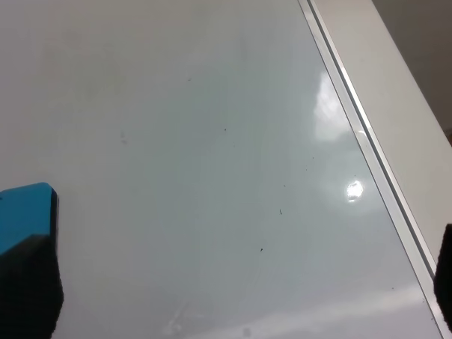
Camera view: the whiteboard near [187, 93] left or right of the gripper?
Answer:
left
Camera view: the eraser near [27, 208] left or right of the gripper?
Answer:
left
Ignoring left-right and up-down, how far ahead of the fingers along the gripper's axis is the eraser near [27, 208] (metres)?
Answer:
About 0.248 metres, forward only.
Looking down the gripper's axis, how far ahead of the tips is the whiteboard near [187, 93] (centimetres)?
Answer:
Approx. 35.7 centimetres.
